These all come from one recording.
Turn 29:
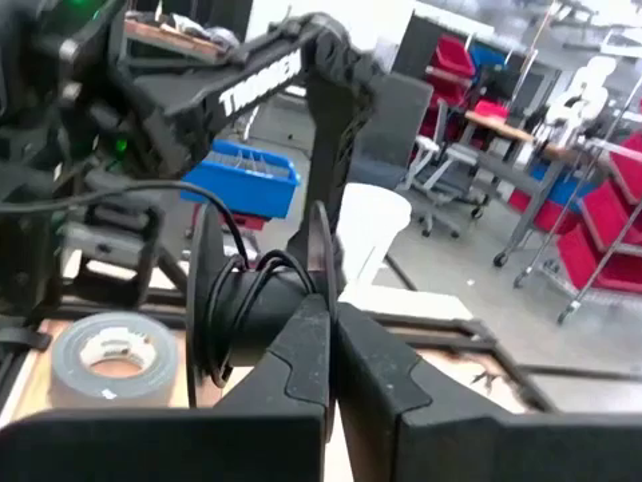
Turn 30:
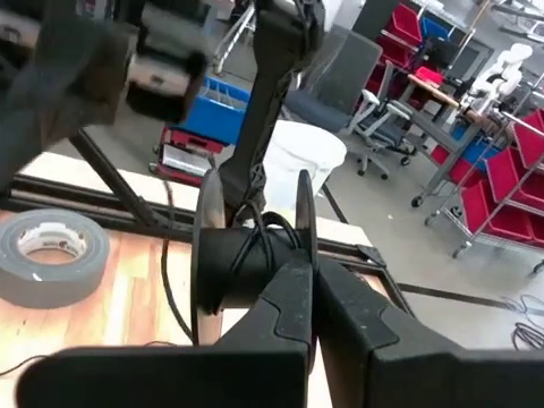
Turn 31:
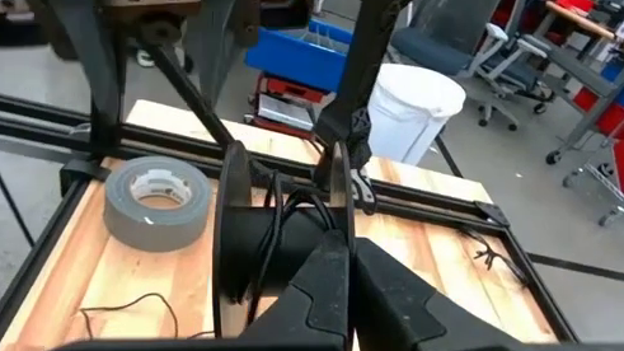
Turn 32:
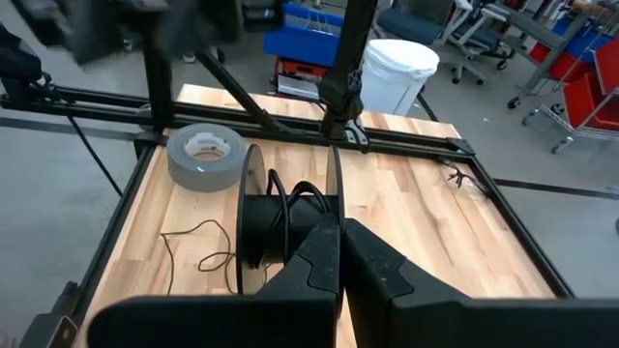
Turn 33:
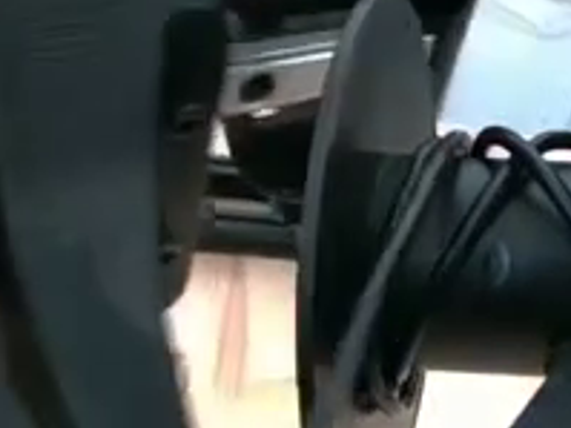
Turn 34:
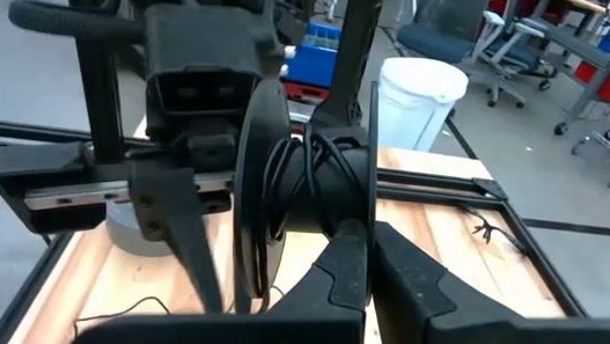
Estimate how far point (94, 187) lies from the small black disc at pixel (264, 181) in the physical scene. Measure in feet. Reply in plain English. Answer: 0.4 ft or so.
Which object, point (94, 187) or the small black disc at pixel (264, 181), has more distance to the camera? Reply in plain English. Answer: I think point (94, 187).
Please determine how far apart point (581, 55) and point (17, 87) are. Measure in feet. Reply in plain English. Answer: 13.3 ft
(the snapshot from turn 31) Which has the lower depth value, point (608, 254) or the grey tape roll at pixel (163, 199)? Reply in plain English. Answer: Looks like the grey tape roll at pixel (163, 199).
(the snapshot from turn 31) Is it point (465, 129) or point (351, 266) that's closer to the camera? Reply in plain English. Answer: Point (351, 266) is closest.
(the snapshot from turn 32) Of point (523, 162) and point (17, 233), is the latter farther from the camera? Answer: No.
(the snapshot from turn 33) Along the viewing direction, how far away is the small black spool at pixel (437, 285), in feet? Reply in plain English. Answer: I'd say 0.4 ft.
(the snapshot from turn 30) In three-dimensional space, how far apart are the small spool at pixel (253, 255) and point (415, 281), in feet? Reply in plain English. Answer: They're about 8.4 ft apart.
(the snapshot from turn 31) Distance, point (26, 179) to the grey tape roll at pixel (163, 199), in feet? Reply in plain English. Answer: Approximately 4.1 ft.
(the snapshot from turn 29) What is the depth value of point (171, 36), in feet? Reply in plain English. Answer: It's roughly 6.8 ft from the lens.
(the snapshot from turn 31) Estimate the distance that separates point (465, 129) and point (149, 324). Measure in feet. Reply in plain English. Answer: Approximately 10.6 ft.
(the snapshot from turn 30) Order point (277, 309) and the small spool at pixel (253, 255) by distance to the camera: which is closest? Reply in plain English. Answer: Point (277, 309) is closer.
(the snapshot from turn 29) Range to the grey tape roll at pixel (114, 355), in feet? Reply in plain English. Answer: Around 1.6 ft.
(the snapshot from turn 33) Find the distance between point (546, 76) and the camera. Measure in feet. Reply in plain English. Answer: It's about 5.7 ft away.
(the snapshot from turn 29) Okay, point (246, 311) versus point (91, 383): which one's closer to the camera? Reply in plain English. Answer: The closer one is point (246, 311).
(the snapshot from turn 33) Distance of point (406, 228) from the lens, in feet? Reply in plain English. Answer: About 0.4 ft from the camera.
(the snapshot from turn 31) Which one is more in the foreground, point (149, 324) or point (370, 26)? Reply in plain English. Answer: Point (149, 324) is in front.
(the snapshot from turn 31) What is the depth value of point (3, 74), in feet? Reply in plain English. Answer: I'd estimate 6.3 ft.
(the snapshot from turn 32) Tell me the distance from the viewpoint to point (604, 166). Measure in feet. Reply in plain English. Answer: Close to 8.8 ft.
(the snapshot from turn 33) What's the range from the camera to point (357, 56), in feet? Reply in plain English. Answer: Point (357, 56) sits about 0.4 ft away.
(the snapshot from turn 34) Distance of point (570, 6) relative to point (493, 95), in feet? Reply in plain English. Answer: They're about 3.9 ft apart.
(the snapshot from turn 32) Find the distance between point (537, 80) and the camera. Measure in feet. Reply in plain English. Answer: About 9.9 ft.
